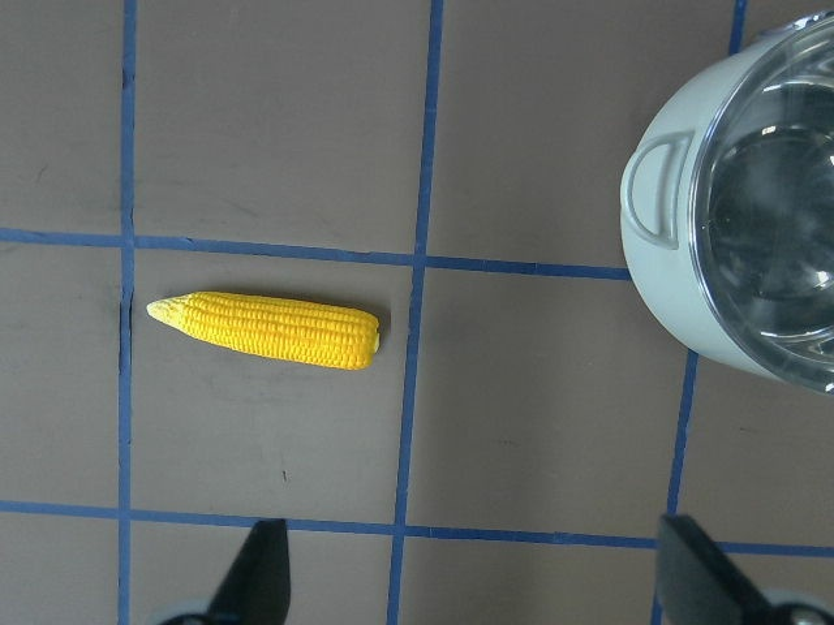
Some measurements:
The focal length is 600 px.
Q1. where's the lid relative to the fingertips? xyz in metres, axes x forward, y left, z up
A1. (0.303, -0.250, 0.153)

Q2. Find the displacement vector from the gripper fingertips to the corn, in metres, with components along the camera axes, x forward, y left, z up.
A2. (0.300, 0.088, 0.040)

